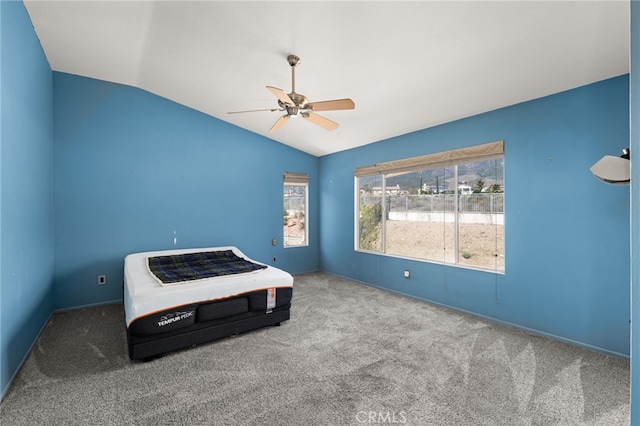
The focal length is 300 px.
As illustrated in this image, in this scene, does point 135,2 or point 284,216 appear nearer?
point 135,2

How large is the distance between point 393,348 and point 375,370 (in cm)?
45

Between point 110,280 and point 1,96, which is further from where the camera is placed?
point 110,280

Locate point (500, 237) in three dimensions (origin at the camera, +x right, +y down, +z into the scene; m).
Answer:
(2.17, 0.29, 3.60)

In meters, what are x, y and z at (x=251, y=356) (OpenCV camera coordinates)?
(-0.62, 1.31, 2.73)

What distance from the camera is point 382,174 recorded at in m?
5.07

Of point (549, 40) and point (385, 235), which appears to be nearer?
point (549, 40)

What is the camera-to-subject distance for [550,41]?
2.35 m

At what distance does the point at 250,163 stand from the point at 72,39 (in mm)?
2834

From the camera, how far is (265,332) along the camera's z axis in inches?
128

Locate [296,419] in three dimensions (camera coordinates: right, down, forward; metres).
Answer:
(-0.15, 1.33, 1.92)

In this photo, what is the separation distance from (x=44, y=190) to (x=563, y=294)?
18.9ft

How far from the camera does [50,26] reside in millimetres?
2951

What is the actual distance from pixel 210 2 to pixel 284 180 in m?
3.61

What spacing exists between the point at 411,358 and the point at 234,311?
1754mm

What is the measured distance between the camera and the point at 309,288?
4969 mm

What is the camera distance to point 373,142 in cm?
514

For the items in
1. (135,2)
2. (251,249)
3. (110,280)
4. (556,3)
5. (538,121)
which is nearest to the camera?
(556,3)

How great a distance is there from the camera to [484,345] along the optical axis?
2943mm

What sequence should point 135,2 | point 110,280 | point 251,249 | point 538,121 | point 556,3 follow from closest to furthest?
point 556,3 < point 135,2 < point 538,121 < point 110,280 < point 251,249

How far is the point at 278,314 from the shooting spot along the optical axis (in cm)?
338

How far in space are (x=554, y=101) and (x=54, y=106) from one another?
19.5 ft

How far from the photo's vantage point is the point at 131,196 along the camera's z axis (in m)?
4.40
